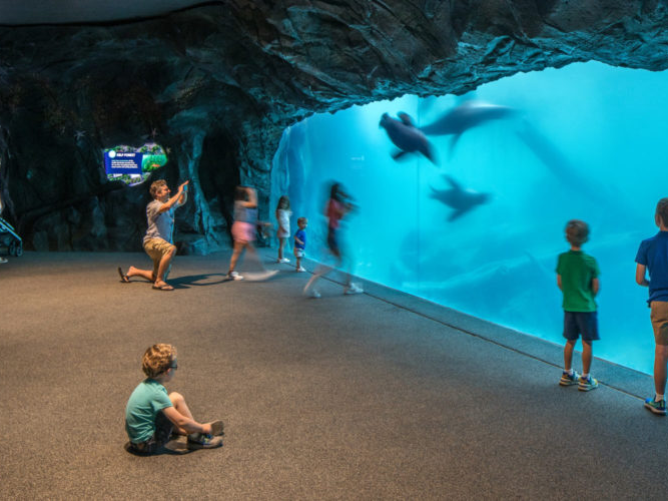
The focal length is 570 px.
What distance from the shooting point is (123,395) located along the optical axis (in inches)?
173

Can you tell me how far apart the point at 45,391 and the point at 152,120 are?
29.7 feet

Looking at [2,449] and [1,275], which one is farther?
[1,275]

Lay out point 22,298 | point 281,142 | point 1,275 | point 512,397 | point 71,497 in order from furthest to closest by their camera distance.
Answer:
point 281,142, point 1,275, point 22,298, point 512,397, point 71,497

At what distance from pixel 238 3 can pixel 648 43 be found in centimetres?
560

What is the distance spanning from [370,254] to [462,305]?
4162 millimetres

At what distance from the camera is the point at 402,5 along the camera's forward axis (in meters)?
6.04

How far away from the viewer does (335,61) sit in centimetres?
805

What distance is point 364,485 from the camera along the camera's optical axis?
3.02 m

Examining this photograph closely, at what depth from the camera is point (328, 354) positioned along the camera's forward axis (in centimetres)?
539

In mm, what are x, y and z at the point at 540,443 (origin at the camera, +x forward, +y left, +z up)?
(3480, -1297, -1211)

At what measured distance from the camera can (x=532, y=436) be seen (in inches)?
141

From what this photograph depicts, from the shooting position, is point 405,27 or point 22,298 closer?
point 405,27

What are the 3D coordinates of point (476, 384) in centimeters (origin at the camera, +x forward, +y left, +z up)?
(458, -117, -110)

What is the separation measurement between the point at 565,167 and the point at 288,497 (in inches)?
334

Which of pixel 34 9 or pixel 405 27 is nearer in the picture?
pixel 405 27

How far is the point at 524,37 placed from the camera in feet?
16.9

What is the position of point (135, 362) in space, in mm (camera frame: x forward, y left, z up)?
(5192, 1758, -995)

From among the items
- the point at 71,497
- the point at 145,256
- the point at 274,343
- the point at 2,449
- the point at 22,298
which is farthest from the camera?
the point at 145,256

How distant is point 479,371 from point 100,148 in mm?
10660

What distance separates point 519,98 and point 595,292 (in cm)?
609

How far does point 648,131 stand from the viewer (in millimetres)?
8609

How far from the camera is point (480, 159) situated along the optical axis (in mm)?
9919
